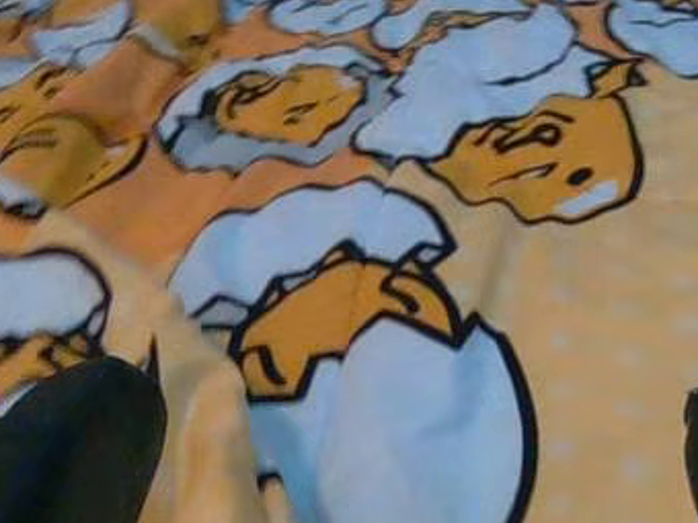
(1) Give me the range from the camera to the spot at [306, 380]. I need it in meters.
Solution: 0.331 meters
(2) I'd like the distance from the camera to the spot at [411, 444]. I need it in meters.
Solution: 0.294 meters
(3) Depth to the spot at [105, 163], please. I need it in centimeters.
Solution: 53.3 centimeters
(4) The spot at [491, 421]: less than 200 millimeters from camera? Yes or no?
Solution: no
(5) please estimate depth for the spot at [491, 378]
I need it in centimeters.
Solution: 31.9 centimeters
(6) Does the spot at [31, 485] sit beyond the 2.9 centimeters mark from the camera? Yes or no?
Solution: yes
